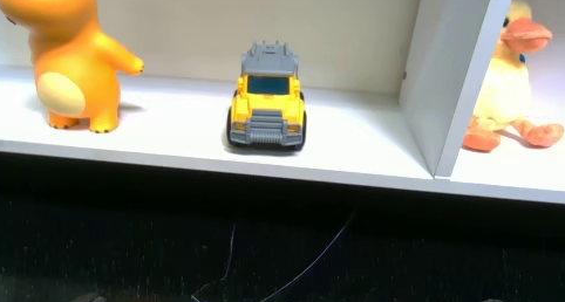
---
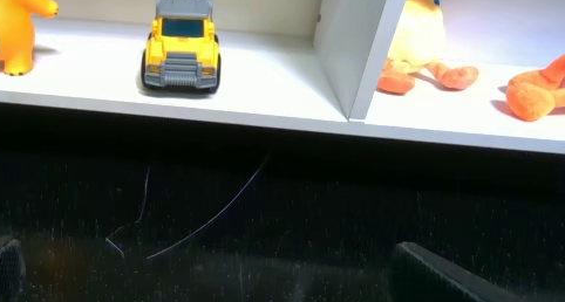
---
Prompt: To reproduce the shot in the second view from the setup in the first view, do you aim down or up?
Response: down

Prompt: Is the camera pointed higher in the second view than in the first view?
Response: no

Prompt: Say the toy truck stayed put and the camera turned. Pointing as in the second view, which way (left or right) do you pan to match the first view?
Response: left

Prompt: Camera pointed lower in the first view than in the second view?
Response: no

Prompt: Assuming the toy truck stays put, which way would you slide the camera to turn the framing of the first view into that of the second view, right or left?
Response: right

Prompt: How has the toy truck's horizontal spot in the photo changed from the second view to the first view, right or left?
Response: right

